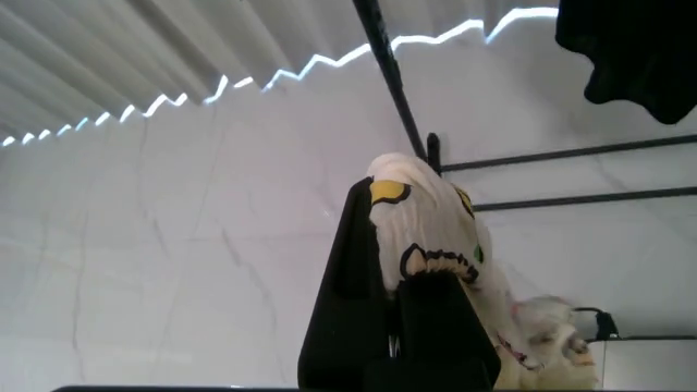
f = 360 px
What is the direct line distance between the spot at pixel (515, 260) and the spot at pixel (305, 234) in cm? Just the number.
62.8
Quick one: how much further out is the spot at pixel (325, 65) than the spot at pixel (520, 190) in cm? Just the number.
43.5
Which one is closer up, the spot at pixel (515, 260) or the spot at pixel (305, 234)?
spot at pixel (515, 260)
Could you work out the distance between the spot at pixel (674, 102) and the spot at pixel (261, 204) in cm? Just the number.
111.6
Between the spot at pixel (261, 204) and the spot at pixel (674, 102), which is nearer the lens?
spot at pixel (674, 102)
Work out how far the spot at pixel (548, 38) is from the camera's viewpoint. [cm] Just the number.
112.3
